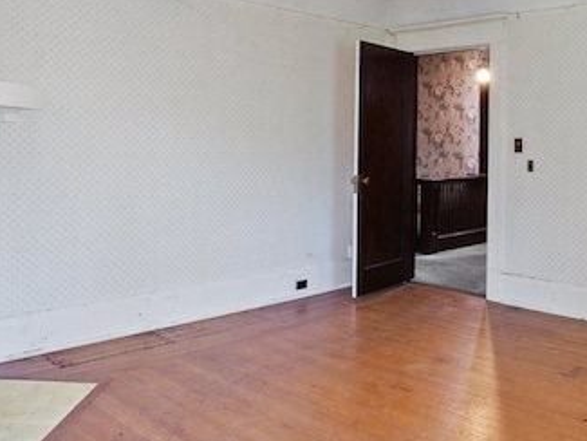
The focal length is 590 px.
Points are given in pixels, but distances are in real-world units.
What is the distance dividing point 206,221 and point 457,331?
1.95m

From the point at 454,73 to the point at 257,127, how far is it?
391 cm

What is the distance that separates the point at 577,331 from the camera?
13.1 ft

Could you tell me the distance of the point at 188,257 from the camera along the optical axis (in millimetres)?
4377

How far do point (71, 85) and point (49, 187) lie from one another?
625 millimetres

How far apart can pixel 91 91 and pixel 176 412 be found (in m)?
2.01

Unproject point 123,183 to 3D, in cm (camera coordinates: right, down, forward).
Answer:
(-109, -26, 402)

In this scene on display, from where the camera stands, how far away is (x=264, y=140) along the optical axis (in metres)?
4.68

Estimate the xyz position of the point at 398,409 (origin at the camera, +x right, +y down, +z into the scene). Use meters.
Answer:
(0.52, 0.90, 2.96)

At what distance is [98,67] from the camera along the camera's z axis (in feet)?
12.5

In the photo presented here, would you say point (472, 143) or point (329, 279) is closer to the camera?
point (329, 279)

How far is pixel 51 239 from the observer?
3.79 m

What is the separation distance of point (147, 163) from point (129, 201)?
0.28 meters

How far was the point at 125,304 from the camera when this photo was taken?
4120mm

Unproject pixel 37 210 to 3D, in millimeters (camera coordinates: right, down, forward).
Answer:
(-1490, -85, 3719)

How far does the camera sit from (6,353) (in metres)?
3.73

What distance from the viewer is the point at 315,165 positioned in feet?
16.6

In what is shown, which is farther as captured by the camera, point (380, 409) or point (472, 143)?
point (472, 143)

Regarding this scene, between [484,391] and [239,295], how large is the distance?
211 centimetres

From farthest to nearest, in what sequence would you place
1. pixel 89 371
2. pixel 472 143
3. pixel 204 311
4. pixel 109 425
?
pixel 472 143 > pixel 204 311 > pixel 89 371 > pixel 109 425

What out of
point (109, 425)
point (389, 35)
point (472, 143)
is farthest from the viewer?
point (472, 143)

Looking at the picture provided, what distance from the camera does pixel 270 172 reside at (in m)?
4.75

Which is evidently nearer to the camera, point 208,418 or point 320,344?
point 208,418
